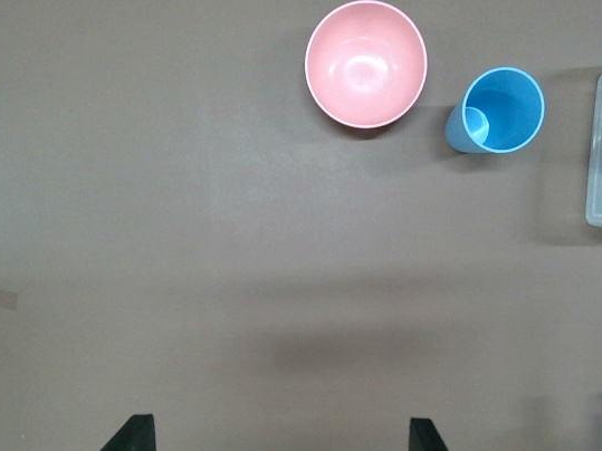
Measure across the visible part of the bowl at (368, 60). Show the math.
Actual size ≈ 13.6 cm
Edge pixels: (305, 64), (427, 64)
Size in the image = 427 - 305 = 122 px
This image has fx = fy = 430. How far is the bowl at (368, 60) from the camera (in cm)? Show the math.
Depth = focal length · actual size / size in the image = 430 · 13.6 / 122 = 47.9 cm
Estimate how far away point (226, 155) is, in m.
0.540
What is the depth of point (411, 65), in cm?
49.3
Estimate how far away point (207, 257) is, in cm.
55.7
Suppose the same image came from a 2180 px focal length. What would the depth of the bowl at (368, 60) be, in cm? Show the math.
Depth = focal length · actual size / size in the image = 2180 · 13.6 / 122 = 243.0 cm
